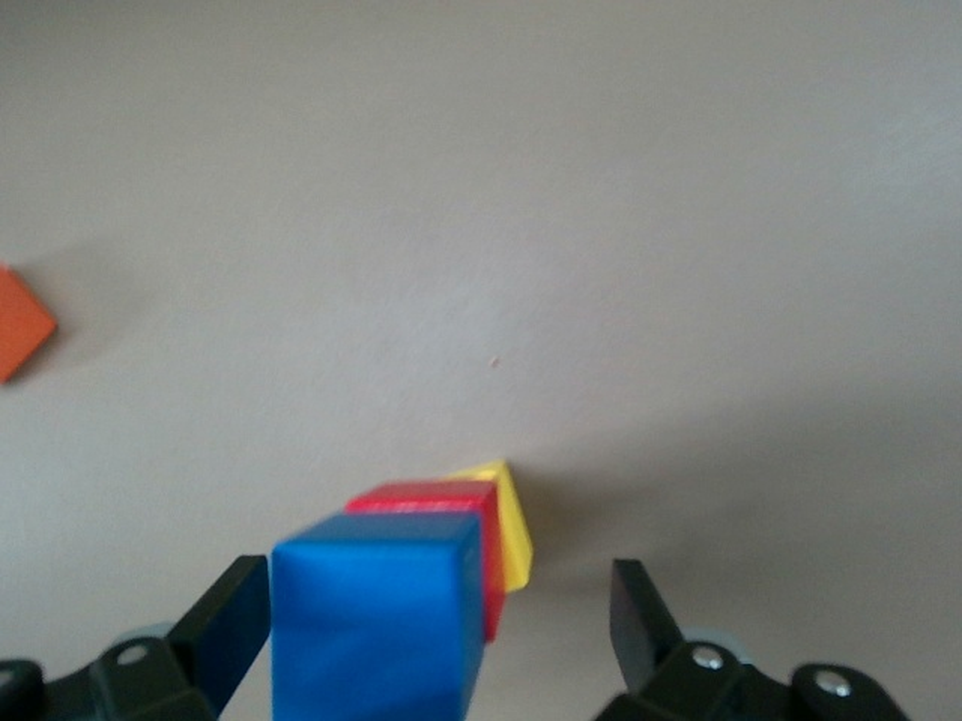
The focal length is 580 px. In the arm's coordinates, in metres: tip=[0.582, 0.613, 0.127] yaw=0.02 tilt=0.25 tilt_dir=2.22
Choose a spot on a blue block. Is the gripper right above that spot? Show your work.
Blue block: at (384, 616)
Spot straight below the gripper: (446, 574)
Error right in the image ≈ -0.010 m
Error up in the image ≈ -0.003 m
Image right, in the arm's axes = (cos(yaw), sin(yaw)) = (cos(0.02), sin(0.02)) = (1.000, 0.020)
Image up, in the arm's axes = (-sin(yaw), cos(yaw)) = (-0.020, 1.000)
Move = error right × image right + error up × image up = -0.010 × (1.000, 0.020) + (-0.003) × (-0.020, 1.000) = (-0.010, -0.003) m
Goal = tip + move = (0.582, 0.613) + (-0.010, -0.003) = (0.572, 0.610) m
Length of the move = √((-0.010)² + (-0.003)²) = 0.010 m
Lined up (within 0.02 m)? 0.010 < 0.02, so yes
